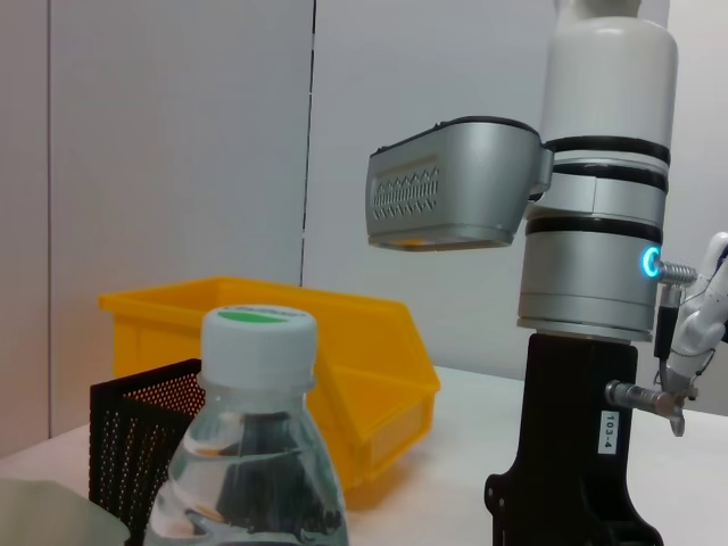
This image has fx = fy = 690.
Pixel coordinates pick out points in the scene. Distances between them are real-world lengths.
Work out how far the spot at 139,425 is from the spot at 482,328.
57.2 cm
If I'm looking through this camera, how far away is the spot at 294,428?
19.5 cm
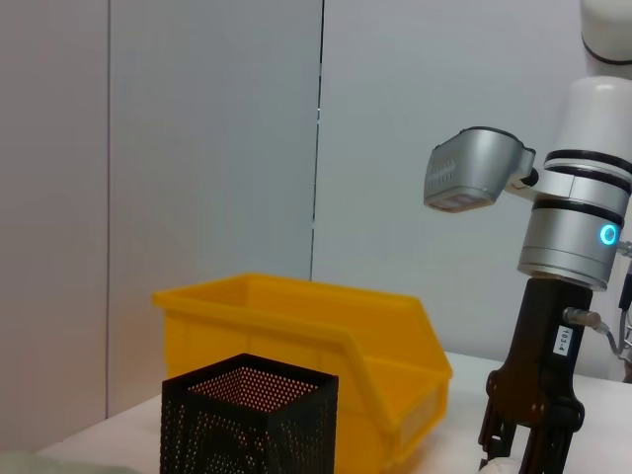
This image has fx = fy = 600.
Work out how far the spot at 596,269 is from the spot at 146,32.
42.3 cm
If I'm looking through this camera, how far away is the spot at 146,32?
55.0 cm
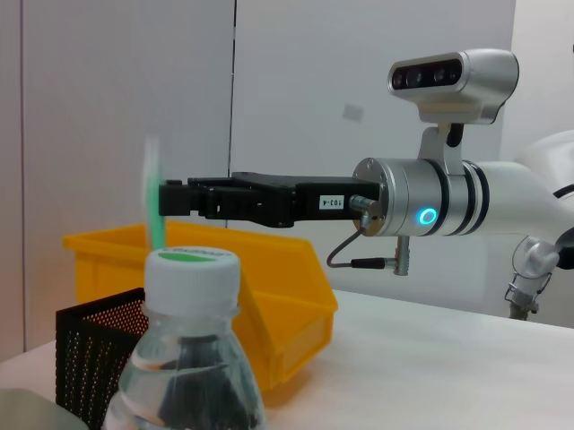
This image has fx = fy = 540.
Work out how far the spot at 191,132 is from the spot at 108,68.
18.2 cm
If I'm looking through this camera, how far away is the spot at 108,68?
60.9 cm
